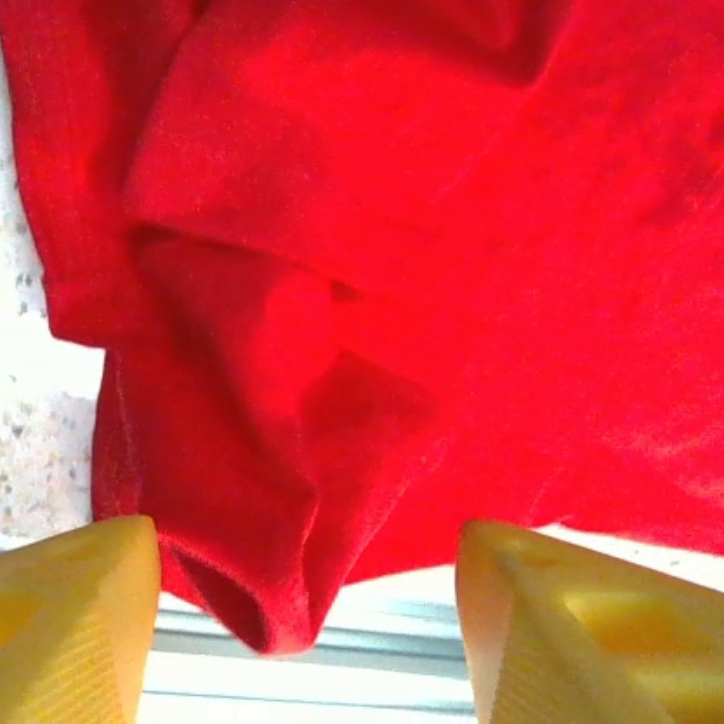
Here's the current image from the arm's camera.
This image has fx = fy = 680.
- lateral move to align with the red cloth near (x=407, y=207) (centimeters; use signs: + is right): 2.7
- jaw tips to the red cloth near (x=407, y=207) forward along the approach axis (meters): 0.112
